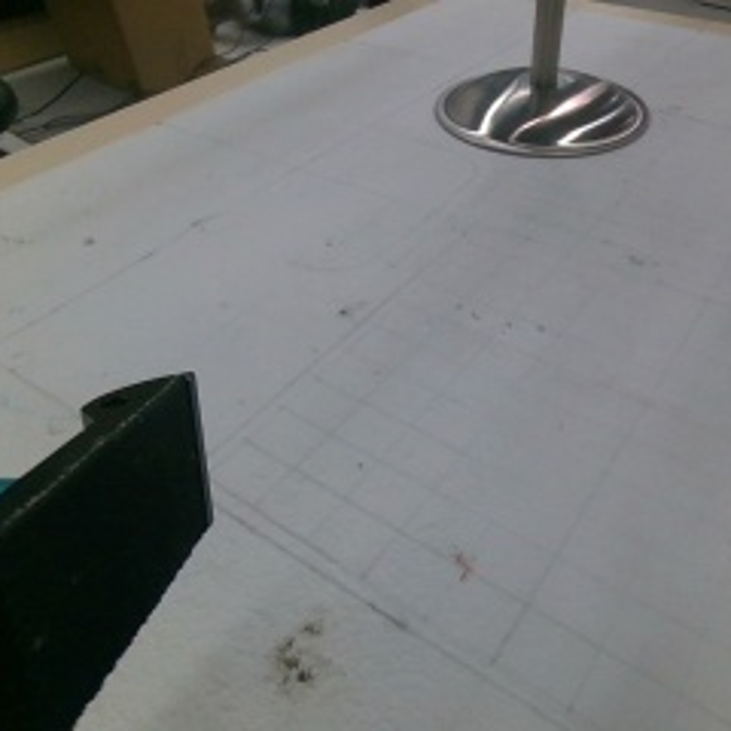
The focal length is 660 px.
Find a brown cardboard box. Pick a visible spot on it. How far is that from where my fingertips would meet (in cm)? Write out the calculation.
Where the fingertips would meet: pixel (513, 409), depth ≈ 11.4 cm
Brown cardboard box: pixel (135, 41), depth ≈ 193.0 cm
Ahead = object depth − fingertip depth = 193.0 − 11.4 = 181.6 cm
Right of the fingertips ≈ -95.6 cm
Down from the fingertips ≈ -96.3 cm
Total distance = √(ahead² + right² + down²) = √(181.6² + (-95.6)² + (-96.3)²) = 226.7 cm
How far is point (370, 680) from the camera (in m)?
0.183
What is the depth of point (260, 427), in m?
0.251
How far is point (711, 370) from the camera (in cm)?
27.5
